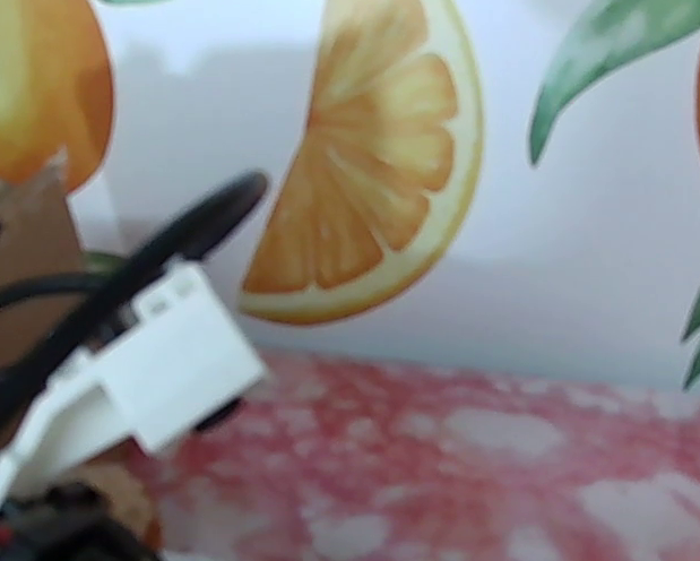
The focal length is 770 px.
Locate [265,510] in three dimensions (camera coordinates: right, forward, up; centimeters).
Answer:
(-5.7, 48.3, -15.1)

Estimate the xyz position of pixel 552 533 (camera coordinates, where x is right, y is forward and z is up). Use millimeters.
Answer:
(123, 426, -151)

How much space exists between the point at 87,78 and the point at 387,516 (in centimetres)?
42.3

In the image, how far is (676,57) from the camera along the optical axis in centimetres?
41.1

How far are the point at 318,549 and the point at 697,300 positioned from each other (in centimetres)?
30.9

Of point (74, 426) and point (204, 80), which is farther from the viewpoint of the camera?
point (204, 80)

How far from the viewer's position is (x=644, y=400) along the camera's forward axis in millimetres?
510

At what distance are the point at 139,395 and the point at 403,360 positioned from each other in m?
0.438

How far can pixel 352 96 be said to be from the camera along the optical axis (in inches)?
20.27

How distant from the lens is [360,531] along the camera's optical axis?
1.491ft

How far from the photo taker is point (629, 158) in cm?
46.0

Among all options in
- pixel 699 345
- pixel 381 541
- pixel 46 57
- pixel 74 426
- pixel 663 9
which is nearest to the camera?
pixel 74 426

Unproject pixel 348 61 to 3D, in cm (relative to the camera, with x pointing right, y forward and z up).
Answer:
(-0.1, 50.1, 15.0)

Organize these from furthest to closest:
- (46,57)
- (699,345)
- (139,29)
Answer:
1. (46,57)
2. (139,29)
3. (699,345)

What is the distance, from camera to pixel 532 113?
471 mm

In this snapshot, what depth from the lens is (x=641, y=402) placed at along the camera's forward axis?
1.672ft

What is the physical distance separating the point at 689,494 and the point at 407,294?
263 millimetres

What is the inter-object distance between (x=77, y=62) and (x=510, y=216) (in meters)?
0.375

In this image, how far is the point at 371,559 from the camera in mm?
434

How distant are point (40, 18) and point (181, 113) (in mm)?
162

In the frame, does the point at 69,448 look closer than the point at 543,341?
Yes

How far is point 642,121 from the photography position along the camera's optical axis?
442mm
